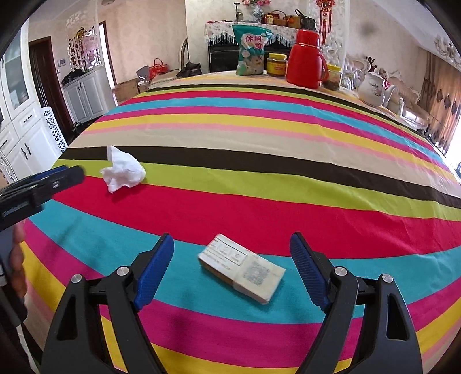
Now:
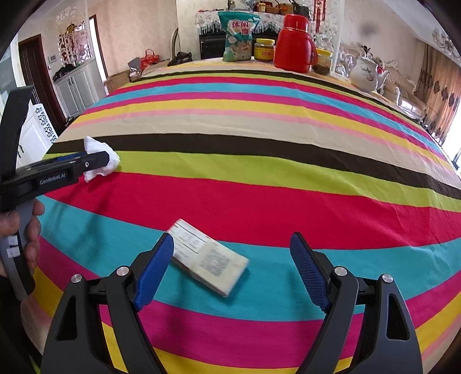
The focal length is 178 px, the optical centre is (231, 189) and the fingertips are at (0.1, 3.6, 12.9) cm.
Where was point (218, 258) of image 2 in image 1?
[259, 269]
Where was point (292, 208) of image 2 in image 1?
[316, 223]
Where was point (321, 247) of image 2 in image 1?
[341, 257]
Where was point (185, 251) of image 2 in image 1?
[227, 264]
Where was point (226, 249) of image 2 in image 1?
[265, 261]
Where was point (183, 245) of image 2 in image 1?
[225, 258]
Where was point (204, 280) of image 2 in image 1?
[246, 290]
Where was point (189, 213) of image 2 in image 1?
[222, 227]
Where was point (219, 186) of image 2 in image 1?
[249, 202]
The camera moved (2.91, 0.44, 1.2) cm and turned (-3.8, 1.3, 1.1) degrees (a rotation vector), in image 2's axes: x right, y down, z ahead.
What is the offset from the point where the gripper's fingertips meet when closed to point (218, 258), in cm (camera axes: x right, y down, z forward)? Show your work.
In image 1: (259, 269)
Lens distortion: small
Without the rotation = (259, 269) rotated by (3.8, -1.3, -1.1) degrees = (256, 254)
Shift in x = 256 - 218 = 38 px
Pixels from centre = 256 - 231 = 25 px
Depth = (focal length × move right - pixels from centre × move ahead) / shift = (178 × 2.91 - 25 × 1.2) / 38 = (517.98 - 30) / 38 = 487.98 / 38 = 12.8 cm
Right of the camera ≈ -1.0 cm
Down from the camera ≈ 5.2 cm
Offset = (right, down, depth) - fingertips = (-1.0, 5.2, 12.8) - (0.1, 3.6, 12.9) = (-1.1, 1.6, -0.1) cm
Between the fingers? maybe
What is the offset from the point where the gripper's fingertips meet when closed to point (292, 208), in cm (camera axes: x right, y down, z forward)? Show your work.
In image 1: (316, 223)
Lens distortion: too large to triangulate
Depth ≈ 16.7 cm
Right of the camera ≈ 6.0 cm
Down from the camera ≈ 1.8 cm
Offset = (right, down, depth) - fingertips = (6.0, 1.8, 16.7) - (0.1, 3.6, 12.9) = (5.9, -1.8, 3.8) cm
Between the fingers? no
